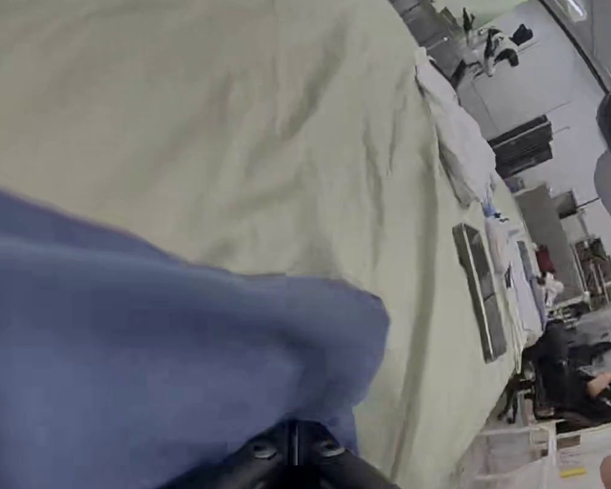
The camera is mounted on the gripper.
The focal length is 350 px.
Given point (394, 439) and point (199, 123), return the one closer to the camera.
That would be point (199, 123).
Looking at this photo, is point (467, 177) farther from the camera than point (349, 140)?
Yep
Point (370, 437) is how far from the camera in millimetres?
It's 167 mm away.
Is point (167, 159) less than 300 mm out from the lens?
Yep
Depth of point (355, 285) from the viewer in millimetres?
Depth: 191 mm.
